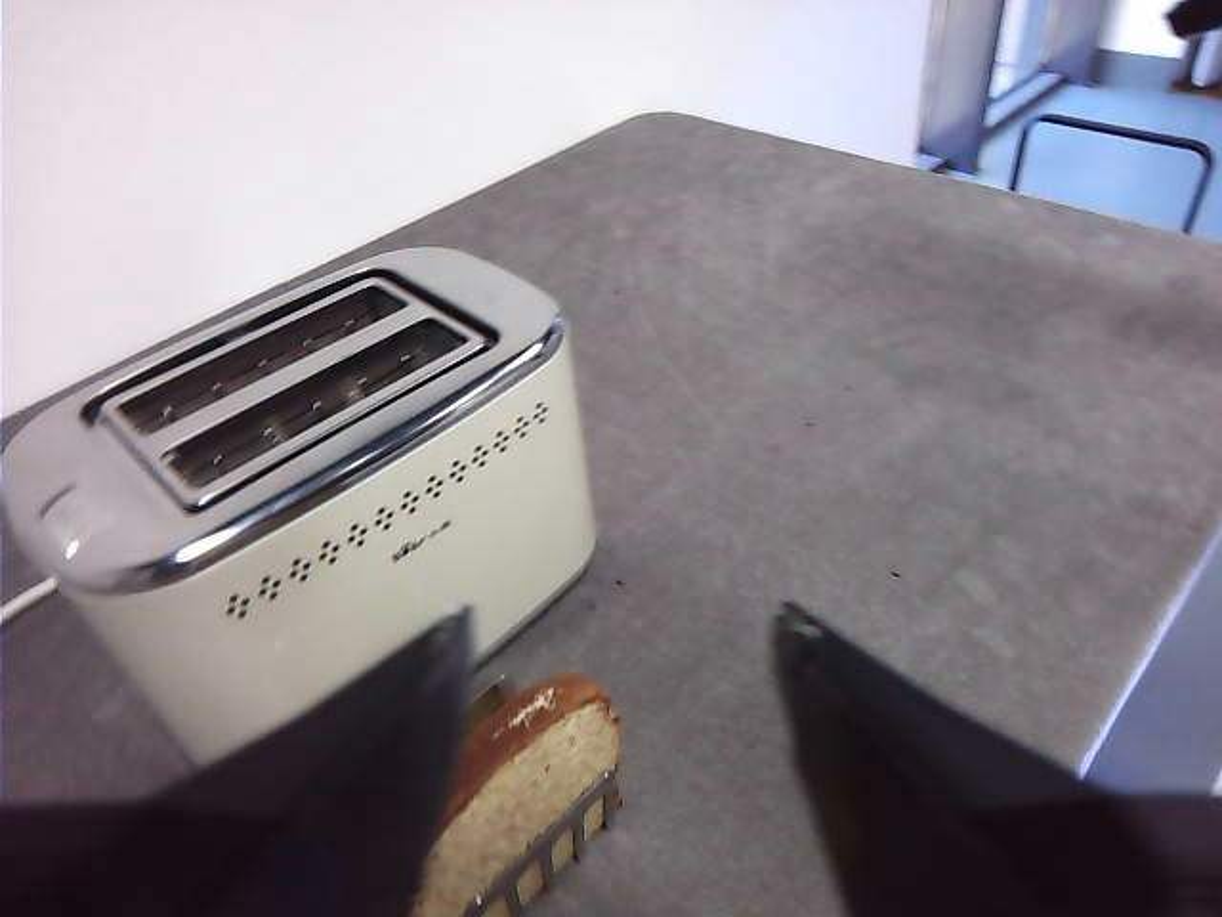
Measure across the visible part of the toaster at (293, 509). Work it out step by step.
Actual size ≈ 23.3 cm
Edge pixels: (69, 597), (577, 400)
Apparent size = √((577 − 69)² + (597 − 400)²) = 545 px
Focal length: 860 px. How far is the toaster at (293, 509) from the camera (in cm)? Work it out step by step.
Distance from the camera = focal length × actual size / apparent size = 860 × 23.3 / 545 = 36.8 cm
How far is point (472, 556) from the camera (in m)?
0.431
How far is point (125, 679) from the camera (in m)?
0.510
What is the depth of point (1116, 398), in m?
0.623
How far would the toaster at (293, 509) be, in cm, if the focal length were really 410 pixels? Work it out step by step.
Distance from the camera = focal length × actual size / apparent size = 410 × 23.3 / 545 = 17.5 cm
